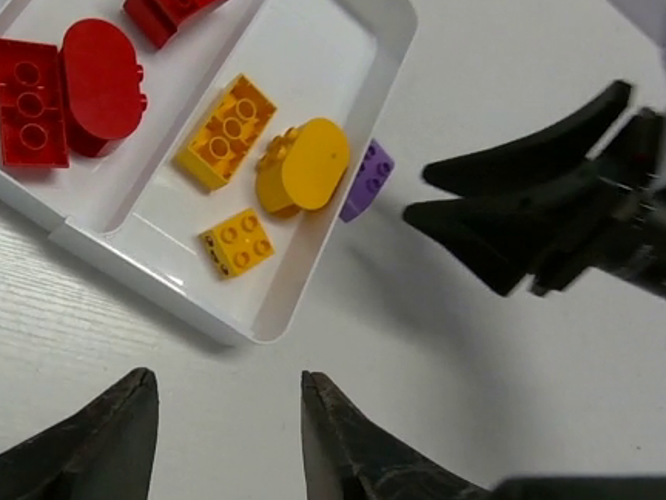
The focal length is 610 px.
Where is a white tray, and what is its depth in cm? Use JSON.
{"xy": [319, 28], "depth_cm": 42.5}
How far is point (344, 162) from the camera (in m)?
0.386
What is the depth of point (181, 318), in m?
0.357
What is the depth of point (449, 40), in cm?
49.5
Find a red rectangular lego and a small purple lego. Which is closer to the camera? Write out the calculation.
Red rectangular lego: at (25, 70), depth ~ 30.0 cm
Small purple lego: at (378, 164), depth ~ 41.9 cm
Compare the depths: 30.0 < 41.9
Answer: red rectangular lego
